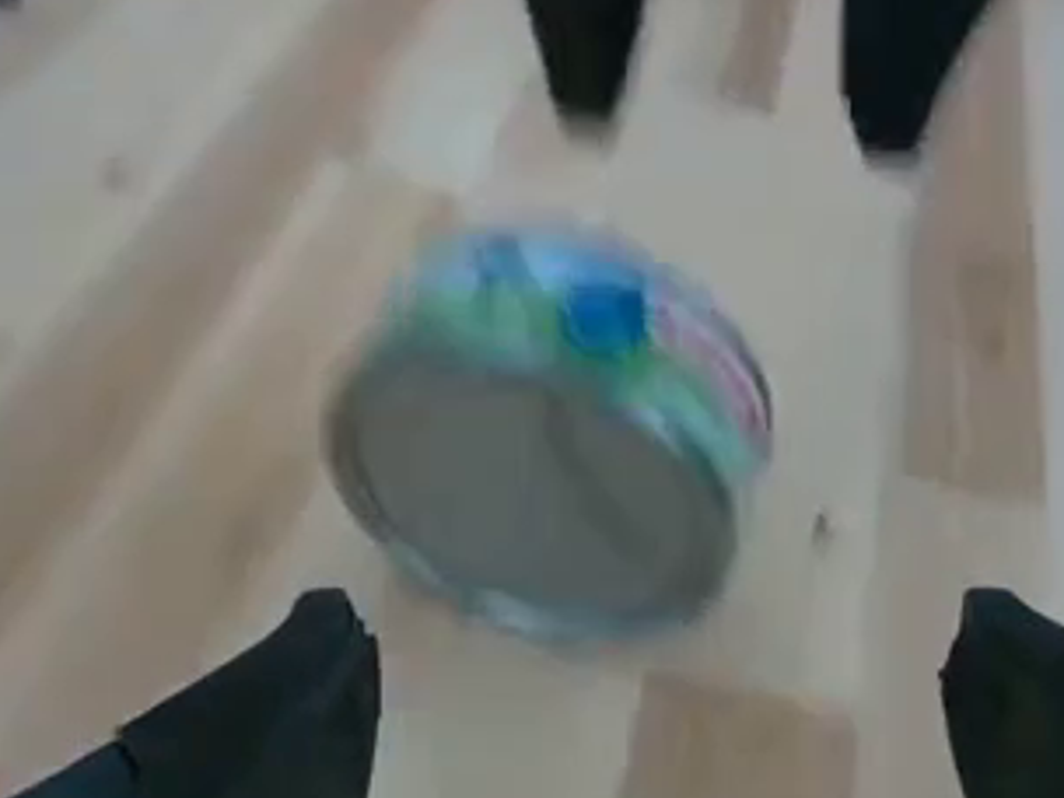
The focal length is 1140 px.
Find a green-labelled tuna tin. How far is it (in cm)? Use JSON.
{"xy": [554, 414], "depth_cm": 19.6}
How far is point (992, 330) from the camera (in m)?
0.330
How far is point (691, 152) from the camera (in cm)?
37.5
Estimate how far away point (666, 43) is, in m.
0.421
